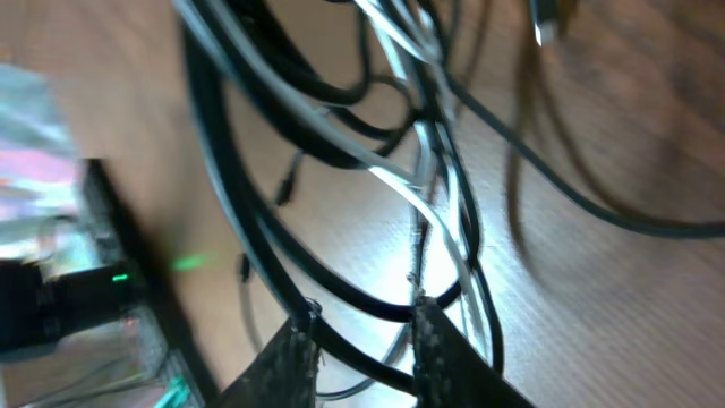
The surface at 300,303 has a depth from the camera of 8.7cm.
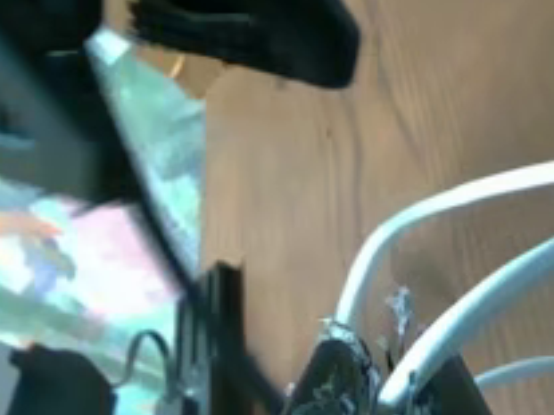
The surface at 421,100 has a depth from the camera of 63.1cm.
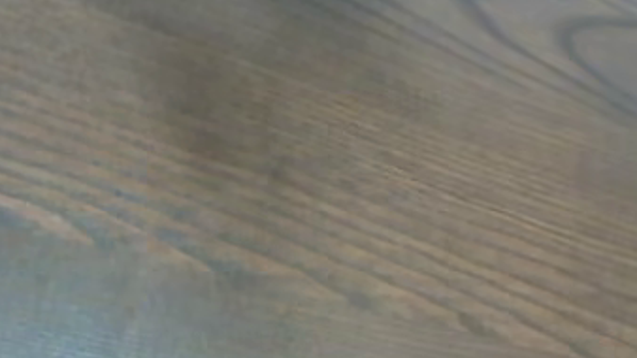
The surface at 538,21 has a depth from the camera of 48.6cm.
